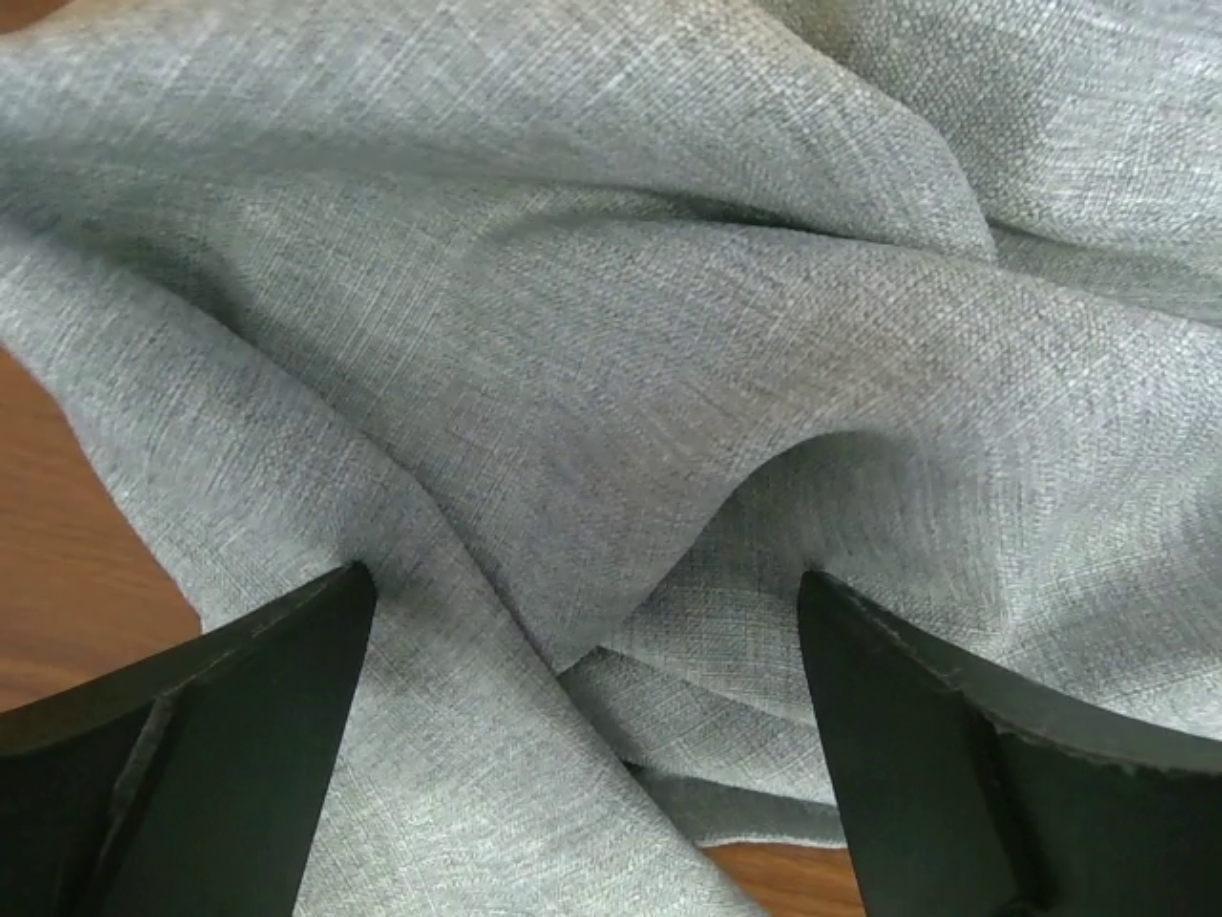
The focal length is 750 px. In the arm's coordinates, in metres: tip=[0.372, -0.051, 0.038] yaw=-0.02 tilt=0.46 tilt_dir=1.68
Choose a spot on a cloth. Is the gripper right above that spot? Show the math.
Cloth: pixel (592, 316)
Where the gripper would land: (582, 587)
Error right in the picture ≈ 0.003 m
Error up in the picture ≈ 0.055 m
Picture right, in the arm's axes = (cos(yaw), sin(yaw)) = (cos(-0.02), sin(-0.02)) = (1.000, -0.020)
Picture up, in the arm's axes = (-sin(yaw), cos(yaw)) = (0.020, 1.000)
Move = error right × picture right + error up × picture up = 0.003 × (1.000, -0.020) + 0.055 × (0.020, 1.000) = (0.004, 0.055) m
Goal = tip + move = (0.372, -0.051) + (0.004, 0.055) = (0.376, 0.004) m
Distance to move = √(0.004² + 0.055²) = 0.055 m
Lined up (within 0.02 m)? 0.055 ≥ 0.02, so no
